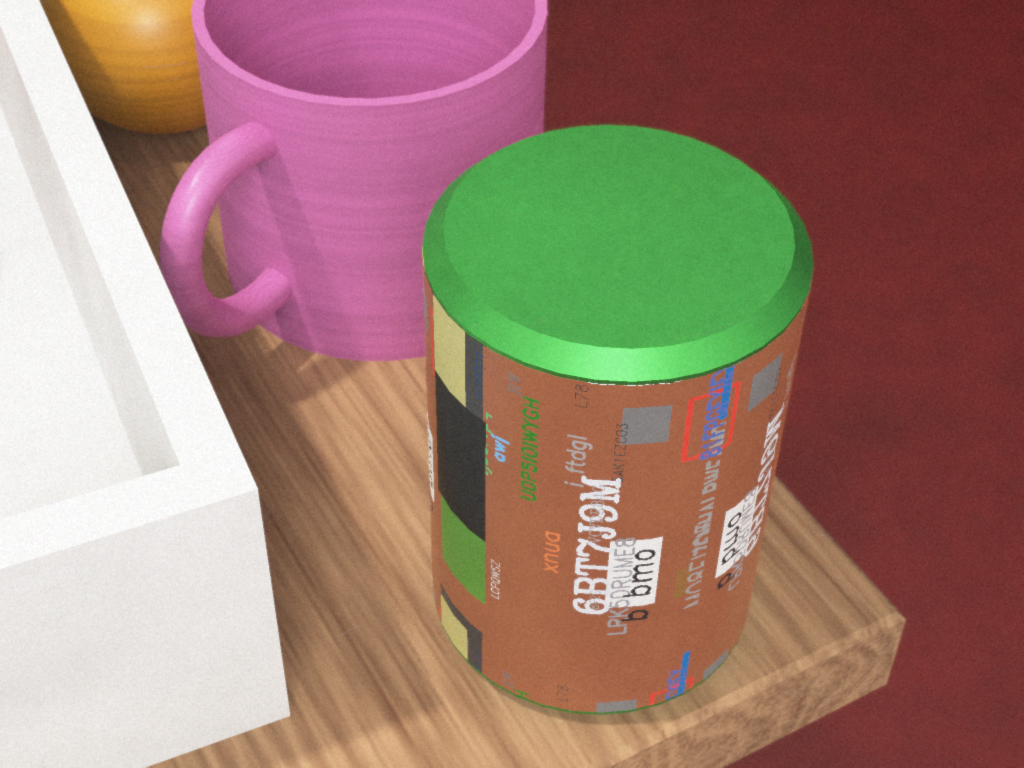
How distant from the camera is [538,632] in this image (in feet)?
1.102

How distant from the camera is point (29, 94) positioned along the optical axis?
393mm

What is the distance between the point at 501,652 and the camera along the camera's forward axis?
34.8cm

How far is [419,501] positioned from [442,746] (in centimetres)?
7.1

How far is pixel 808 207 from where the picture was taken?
170.8 cm

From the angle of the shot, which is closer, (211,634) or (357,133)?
(211,634)

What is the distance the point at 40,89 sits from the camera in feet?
1.294

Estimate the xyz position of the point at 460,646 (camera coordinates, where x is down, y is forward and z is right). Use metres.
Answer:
(0.059, 0.361, -0.011)

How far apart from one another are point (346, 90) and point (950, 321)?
1206 millimetres

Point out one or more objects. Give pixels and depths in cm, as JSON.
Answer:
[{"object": "mug", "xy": [341, 159], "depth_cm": 38.9}]

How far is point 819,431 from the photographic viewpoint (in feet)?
4.840

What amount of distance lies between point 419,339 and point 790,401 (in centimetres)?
110.6

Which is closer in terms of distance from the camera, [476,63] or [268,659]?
[268,659]

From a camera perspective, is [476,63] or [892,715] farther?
[892,715]

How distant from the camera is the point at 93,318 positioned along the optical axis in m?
0.404

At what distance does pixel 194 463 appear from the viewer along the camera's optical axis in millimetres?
308

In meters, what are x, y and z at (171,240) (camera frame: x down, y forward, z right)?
(-0.034, 0.380, -0.080)
